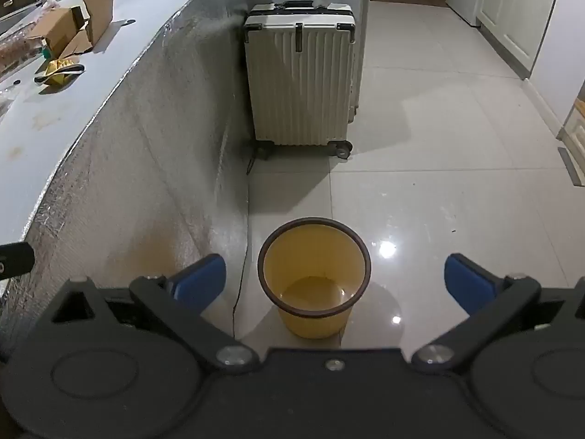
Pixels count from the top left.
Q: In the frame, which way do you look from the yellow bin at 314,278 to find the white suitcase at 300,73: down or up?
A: up
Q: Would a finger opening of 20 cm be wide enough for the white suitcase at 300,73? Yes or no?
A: no
